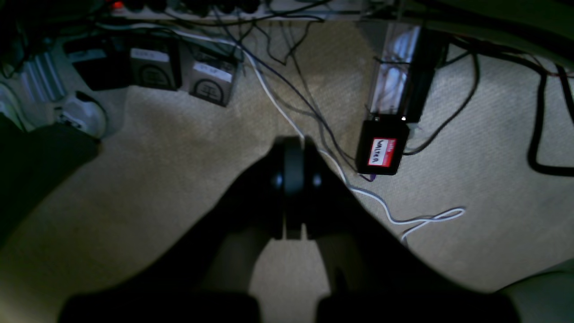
What's the depth of the spot at pixel x=493, y=94 in this frame? Measure in inches. Reply in plain English. Answer: Looks like 16.4 inches.
What distance is the spot at pixel x=502, y=160 from the camera at? Measure in inches. Reply in plain English. Answer: Somewhere near 18.8 inches.
please estimate depth for the spot at pixel x=494, y=184
Measure in inches. Reply in plain English. Answer: The camera is 20.0 inches from the spot at pixel x=494, y=184.
